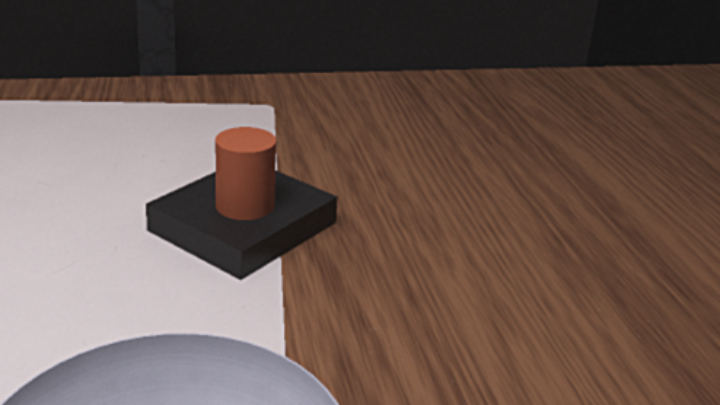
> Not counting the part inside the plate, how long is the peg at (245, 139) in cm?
5.7
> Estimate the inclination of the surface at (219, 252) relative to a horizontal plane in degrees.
90
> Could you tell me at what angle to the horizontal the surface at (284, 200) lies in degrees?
0
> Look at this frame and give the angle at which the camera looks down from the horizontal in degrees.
29
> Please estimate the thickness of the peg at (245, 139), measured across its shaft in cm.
4.6
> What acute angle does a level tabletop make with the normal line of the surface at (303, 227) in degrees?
0
